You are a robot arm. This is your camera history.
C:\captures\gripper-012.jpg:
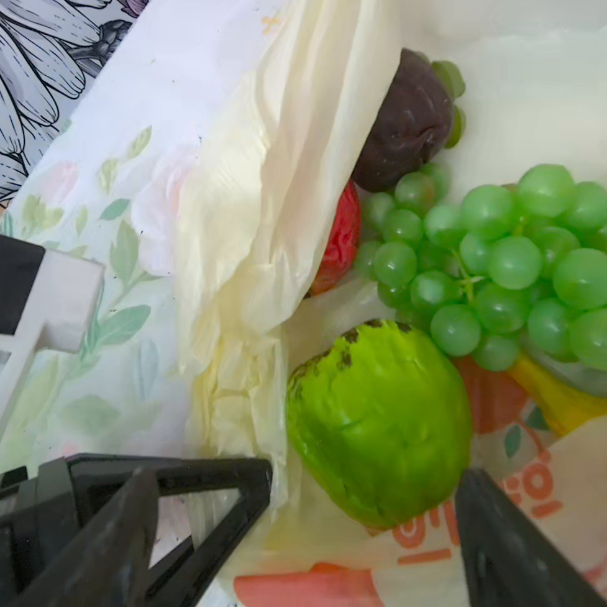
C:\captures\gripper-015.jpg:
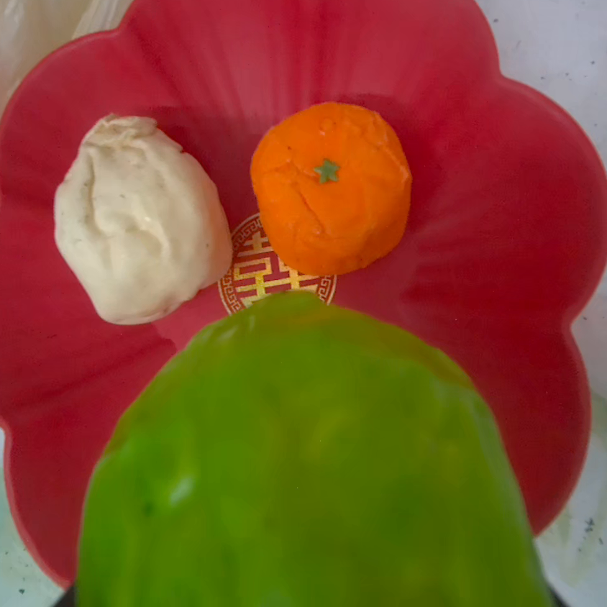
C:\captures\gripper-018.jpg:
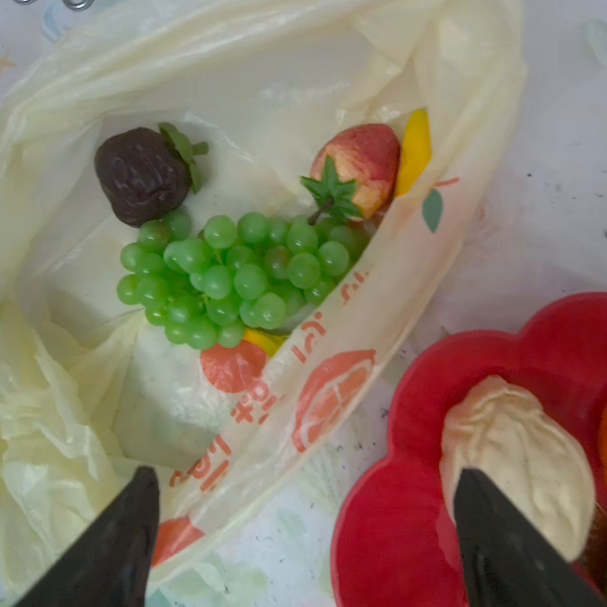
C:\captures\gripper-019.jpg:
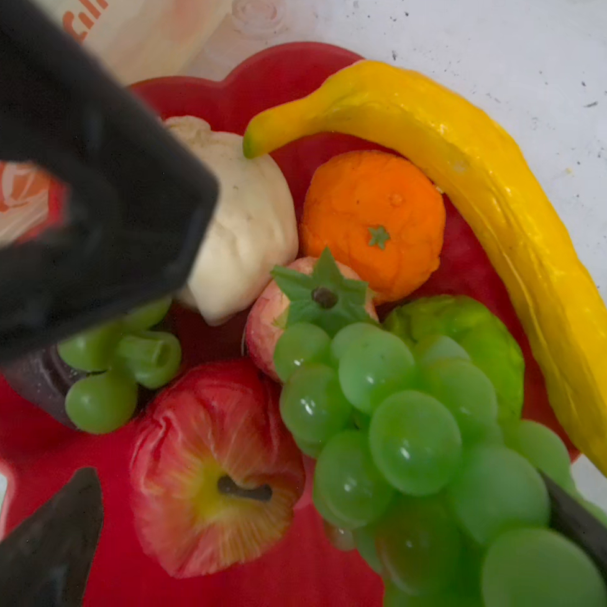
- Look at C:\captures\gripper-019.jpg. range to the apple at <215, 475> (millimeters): 138
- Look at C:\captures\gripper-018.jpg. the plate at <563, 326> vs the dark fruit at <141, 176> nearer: plate
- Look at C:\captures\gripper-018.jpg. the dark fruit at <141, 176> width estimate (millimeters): 50
